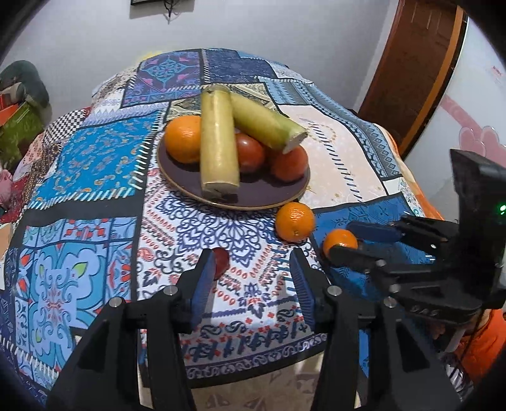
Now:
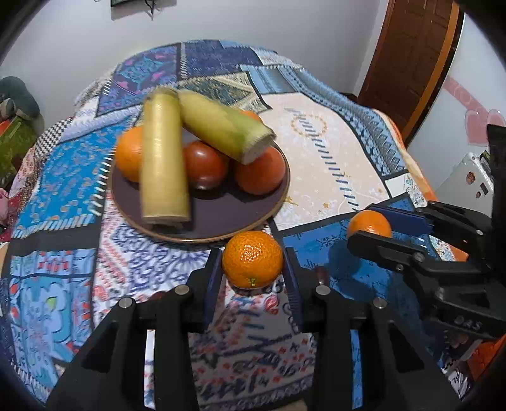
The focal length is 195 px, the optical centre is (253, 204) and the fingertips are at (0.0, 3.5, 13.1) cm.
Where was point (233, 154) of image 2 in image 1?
[276, 145]
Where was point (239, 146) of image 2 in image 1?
[283, 138]
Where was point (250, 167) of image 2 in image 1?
[285, 157]
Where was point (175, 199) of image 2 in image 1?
[232, 171]
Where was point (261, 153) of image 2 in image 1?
[294, 147]
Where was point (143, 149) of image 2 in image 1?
[204, 130]
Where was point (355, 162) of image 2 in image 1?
[359, 165]
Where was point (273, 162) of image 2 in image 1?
[302, 156]
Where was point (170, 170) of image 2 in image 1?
[228, 149]
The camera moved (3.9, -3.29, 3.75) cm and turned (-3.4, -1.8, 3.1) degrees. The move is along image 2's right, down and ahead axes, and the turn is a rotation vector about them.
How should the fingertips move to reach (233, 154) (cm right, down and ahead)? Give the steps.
Match in image 1: (276, 145)
Lens distortion: small
Corrected for the turn = (276, 145) rotated by (3.4, 1.8, -3.1) degrees = (279, 130)
Disparity in x = 279 − 233 = 46 px
Pixels from centre = 279 − 253 = 26 px
Depth = (focal length × move right − pixels from centre × move ahead) / disparity = (195 × 3.9 − 26 × 3.75) / 46 = (760.5 − 97.5) / 46 = 663 / 46 = 14.4 cm
Right of the camera = (x − centre x) × depth / focal length = (233 − 253) × 14.4 / 195 = -1.5 cm
Down from the camera = (y − centre y) × depth / focal length = (154 − 204) × 14.4 / 195 = -3.7 cm
From the fingertips = (right, down, depth) − fingertips = (-1.5, -3.7, 14.4) − (0.0, 3.5, 13.1) = (-1.5, -7.2, 1.3) cm
Would the fingertips close on that exact spot? no
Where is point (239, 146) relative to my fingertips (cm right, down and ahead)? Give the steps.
Match in image 1: (283, 138)
Lens distortion: small
Corrected for the turn = (283, 138) rotated by (3.4, 1.8, -3.1) degrees = (286, 123)
Disparity in x = 286 − 239 = 47 px
Pixels from centre = 286 − 253 = 33 px
Depth = (focal length × move right − pixels from centre × move ahead) / disparity = (195 × 3.9 − 33 × 3.75) / 47 = (760.5 − 123.75) / 47 = 636.75 / 47 = 13.5 cm
Right of the camera ≈ -1.0 cm
Down from the camera ≈ -4.2 cm
From the fingertips = (right, down, depth) − fingertips = (-1.0, -4.2, 13.5) − (0.0, 3.5, 13.1) = (-1.0, -7.7, 0.4) cm
Would the fingertips close on that exact spot? no
